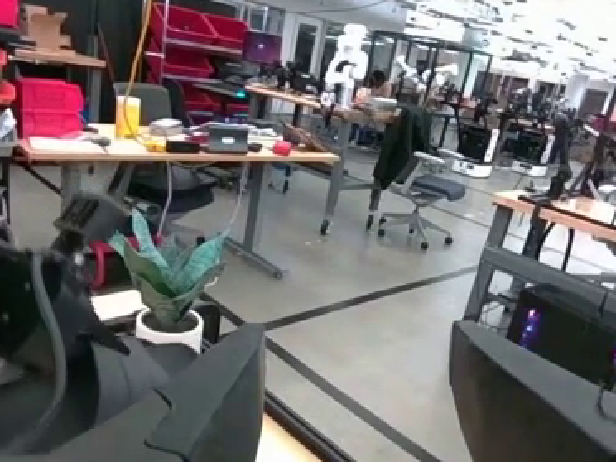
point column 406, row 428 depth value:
2.1 m
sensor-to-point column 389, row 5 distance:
5.5 m
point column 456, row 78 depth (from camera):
5.4 m
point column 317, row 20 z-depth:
5.7 m
